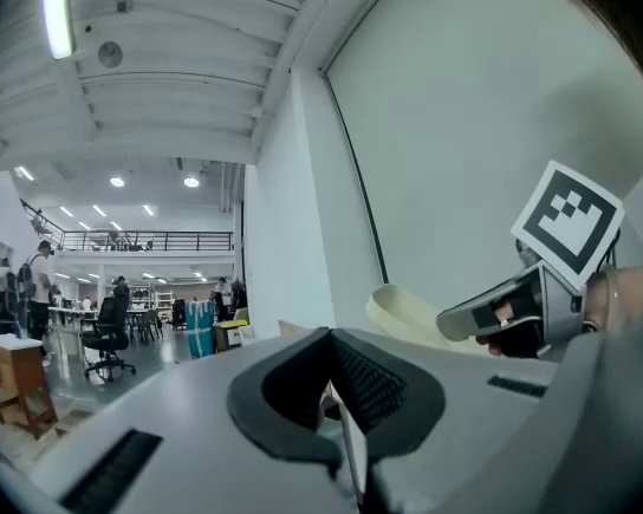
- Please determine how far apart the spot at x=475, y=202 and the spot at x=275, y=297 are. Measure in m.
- About 1.170m
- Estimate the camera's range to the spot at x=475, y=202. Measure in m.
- About 0.362m
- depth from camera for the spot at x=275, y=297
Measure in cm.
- About 119.3cm
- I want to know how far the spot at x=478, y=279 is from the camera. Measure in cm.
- About 37.0cm
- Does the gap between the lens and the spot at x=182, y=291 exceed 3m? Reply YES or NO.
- YES
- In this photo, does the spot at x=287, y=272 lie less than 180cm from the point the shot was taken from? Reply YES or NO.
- YES
